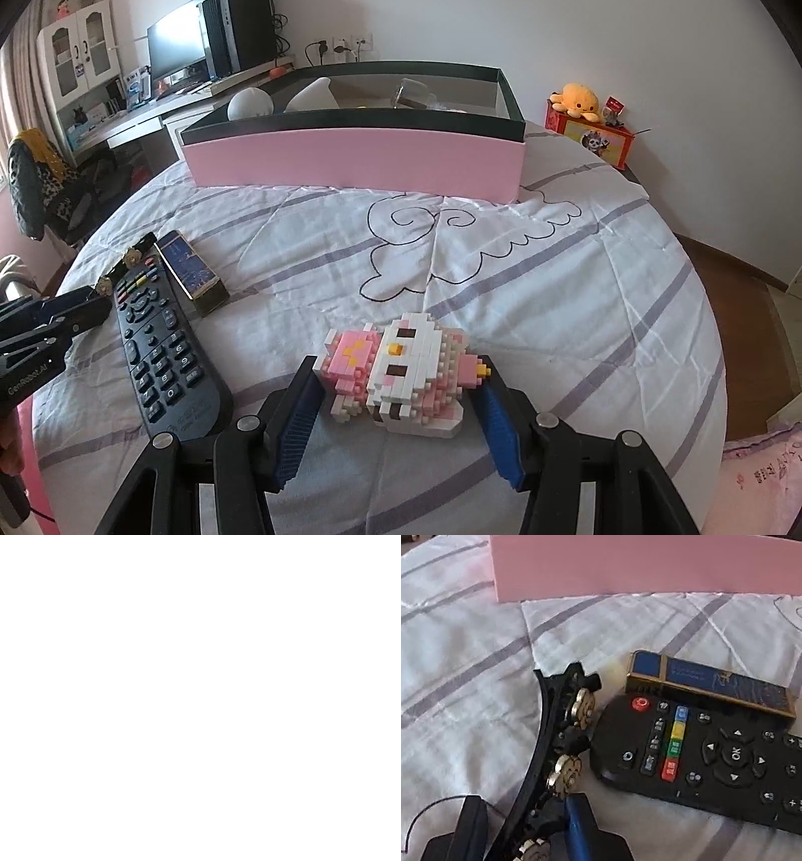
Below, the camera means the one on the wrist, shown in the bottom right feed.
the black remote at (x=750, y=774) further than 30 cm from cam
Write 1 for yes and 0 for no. 0
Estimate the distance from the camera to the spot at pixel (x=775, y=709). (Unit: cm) Its depth is about 14.5 cm.
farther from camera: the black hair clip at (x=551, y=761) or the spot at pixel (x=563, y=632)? That's the spot at pixel (x=563, y=632).
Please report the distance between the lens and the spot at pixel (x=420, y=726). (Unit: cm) About 13.3 cm from the camera.
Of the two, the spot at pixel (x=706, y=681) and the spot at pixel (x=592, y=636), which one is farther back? the spot at pixel (x=592, y=636)
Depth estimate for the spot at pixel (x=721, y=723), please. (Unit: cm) Approximately 13.8 cm.
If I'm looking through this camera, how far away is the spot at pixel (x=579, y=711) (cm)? About 13.1 cm.
